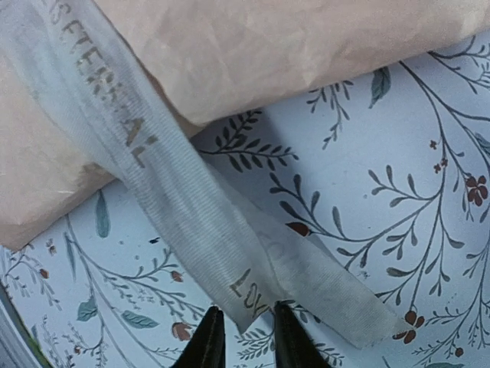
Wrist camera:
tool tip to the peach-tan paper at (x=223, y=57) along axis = 17 mm
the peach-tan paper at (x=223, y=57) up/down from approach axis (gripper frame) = up 90 mm
